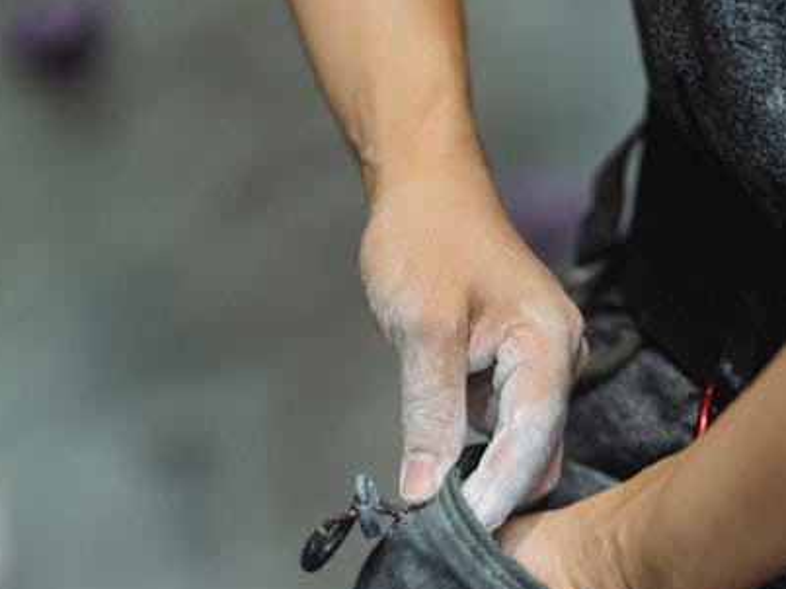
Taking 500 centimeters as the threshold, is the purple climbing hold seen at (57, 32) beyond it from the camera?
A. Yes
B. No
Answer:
B.
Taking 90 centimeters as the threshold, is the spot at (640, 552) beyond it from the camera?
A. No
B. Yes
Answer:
B.
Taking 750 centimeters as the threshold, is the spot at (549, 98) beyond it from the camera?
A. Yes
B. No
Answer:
B.
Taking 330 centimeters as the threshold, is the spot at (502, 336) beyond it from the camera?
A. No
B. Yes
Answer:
A.
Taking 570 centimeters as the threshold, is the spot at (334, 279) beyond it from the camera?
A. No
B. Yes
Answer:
A.
